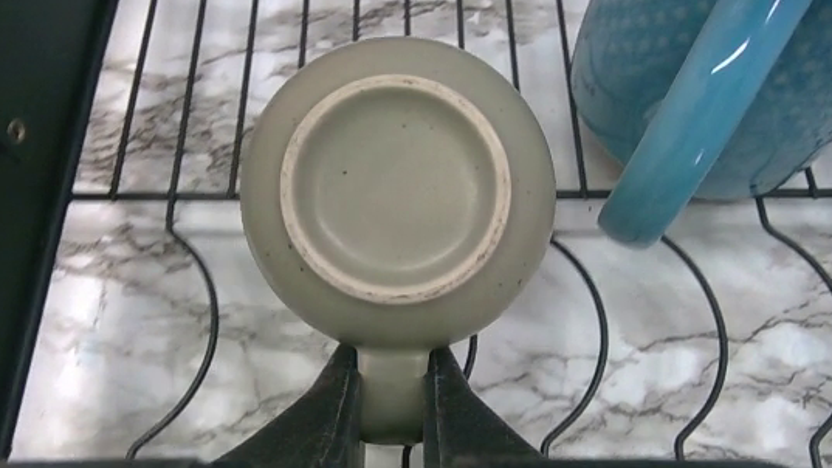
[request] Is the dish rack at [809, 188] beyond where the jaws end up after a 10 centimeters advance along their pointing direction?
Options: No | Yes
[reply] No
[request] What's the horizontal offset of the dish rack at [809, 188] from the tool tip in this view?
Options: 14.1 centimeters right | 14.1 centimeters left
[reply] 14.1 centimeters right
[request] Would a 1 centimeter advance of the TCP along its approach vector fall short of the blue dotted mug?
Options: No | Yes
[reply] Yes
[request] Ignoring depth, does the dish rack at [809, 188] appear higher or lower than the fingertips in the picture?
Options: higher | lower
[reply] higher
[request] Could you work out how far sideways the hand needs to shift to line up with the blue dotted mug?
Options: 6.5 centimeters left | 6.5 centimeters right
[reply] 6.5 centimeters right
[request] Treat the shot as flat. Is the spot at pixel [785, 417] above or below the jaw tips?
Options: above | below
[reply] below
